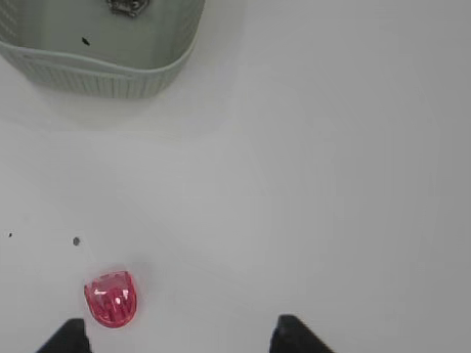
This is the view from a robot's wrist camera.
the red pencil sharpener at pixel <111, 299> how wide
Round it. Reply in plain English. To fit around the red pencil sharpener at pixel <111, 299>, the fingers should spread 4 centimeters.
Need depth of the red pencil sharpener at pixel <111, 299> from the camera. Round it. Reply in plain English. The estimated depth of the red pencil sharpener at pixel <111, 299> from the camera is 38 centimeters.
